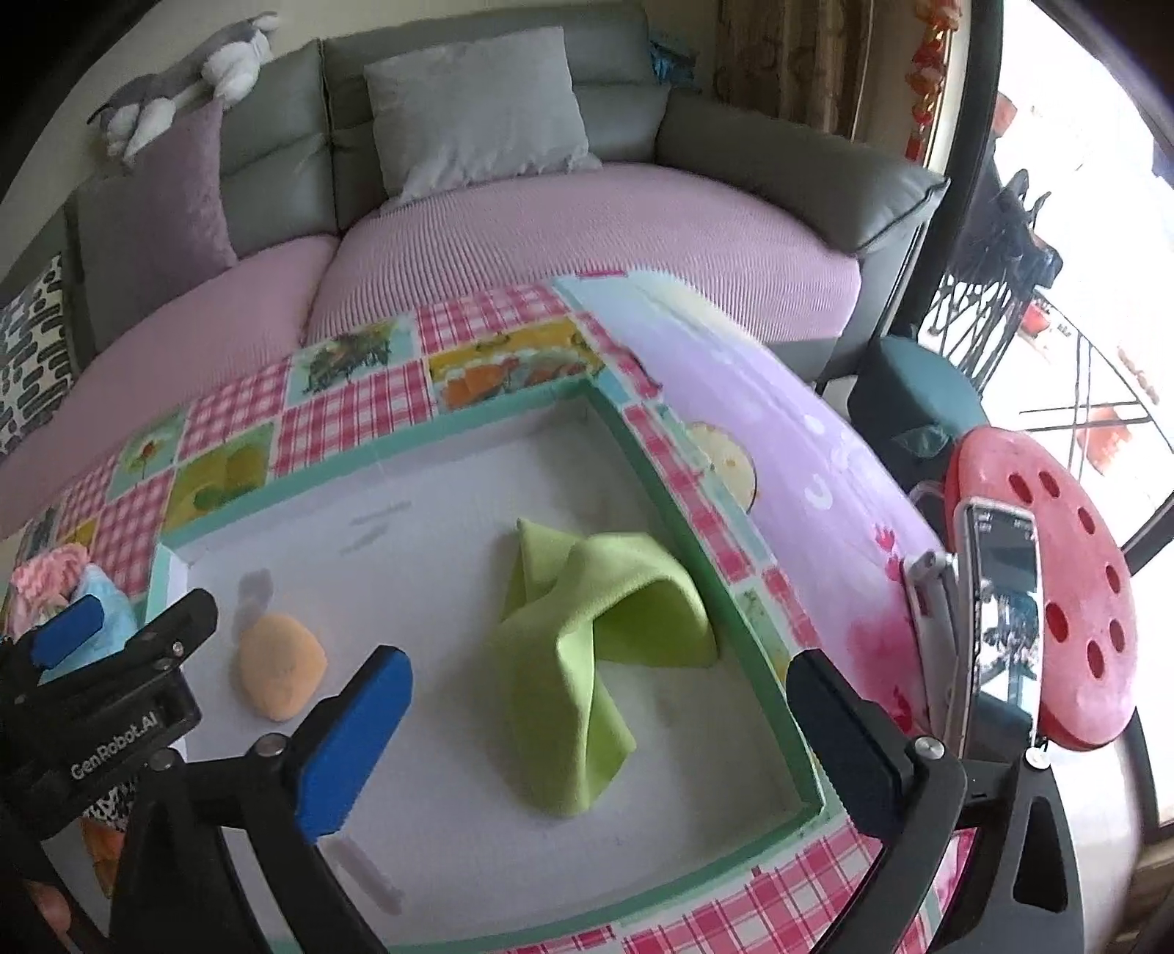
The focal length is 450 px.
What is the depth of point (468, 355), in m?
0.31
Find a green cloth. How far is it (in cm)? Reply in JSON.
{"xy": [613, 597], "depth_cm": 14.3}
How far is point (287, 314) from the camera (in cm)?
44.5
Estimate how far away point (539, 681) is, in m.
0.15
